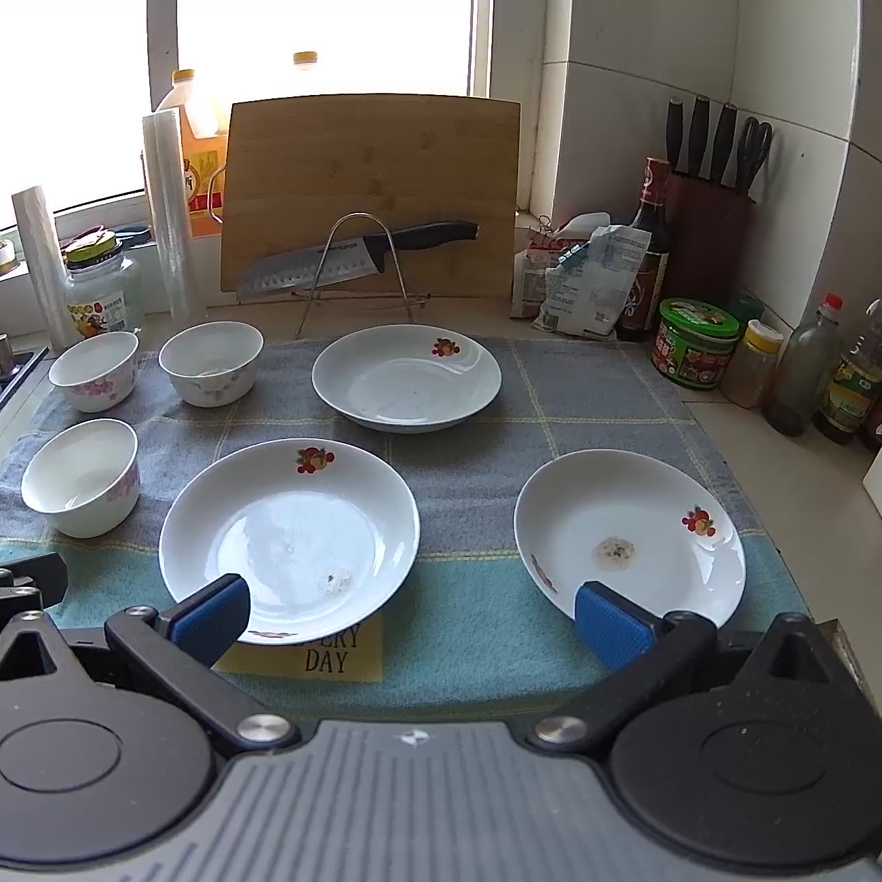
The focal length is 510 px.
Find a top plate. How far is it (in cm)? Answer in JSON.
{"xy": [391, 378], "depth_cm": 51.1}
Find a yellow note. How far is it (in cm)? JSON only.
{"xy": [350, 657], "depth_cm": 29.5}
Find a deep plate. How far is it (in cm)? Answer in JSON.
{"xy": [316, 522], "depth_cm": 36.8}
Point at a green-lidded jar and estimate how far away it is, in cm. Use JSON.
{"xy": [697, 335], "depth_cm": 49.1}
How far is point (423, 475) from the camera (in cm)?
41.5
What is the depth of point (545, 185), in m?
0.616
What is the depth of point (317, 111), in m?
0.484
